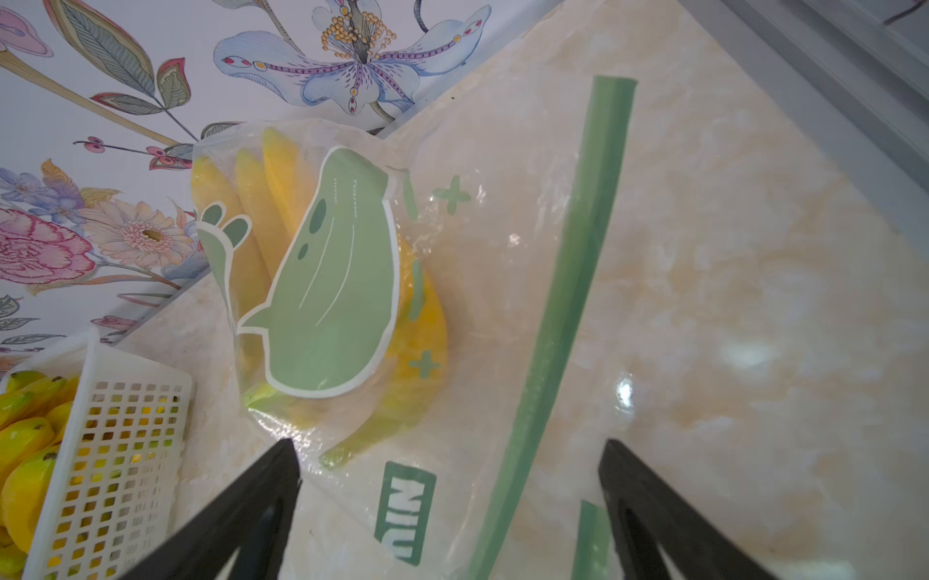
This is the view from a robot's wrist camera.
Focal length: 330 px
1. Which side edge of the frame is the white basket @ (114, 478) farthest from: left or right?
right
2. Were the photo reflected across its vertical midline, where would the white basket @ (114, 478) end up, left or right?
right
